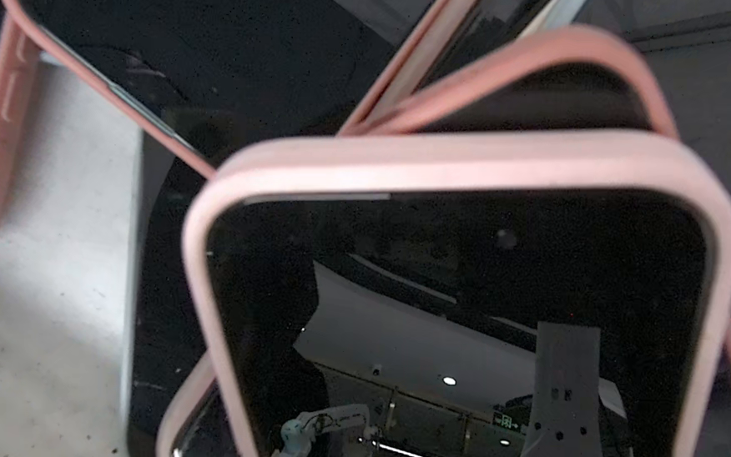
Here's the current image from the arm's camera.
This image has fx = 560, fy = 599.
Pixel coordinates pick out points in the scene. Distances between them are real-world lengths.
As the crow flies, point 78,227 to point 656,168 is 15 centimetres.
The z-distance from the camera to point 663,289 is 7 centimetres.
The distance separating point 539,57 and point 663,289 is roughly 3 centimetres.
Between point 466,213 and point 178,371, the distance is 11 centimetres.
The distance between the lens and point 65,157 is 16 centimetres.
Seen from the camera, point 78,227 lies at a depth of 17 centimetres.
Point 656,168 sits 7 centimetres from the camera.
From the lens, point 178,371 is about 16 centimetres away.
